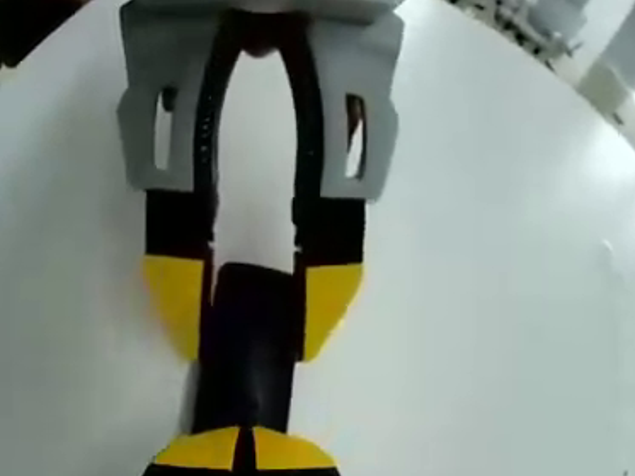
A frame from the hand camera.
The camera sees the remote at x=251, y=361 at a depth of 13 cm.
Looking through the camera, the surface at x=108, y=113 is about 18 cm away.
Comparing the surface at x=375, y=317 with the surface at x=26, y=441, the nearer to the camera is the surface at x=26, y=441.
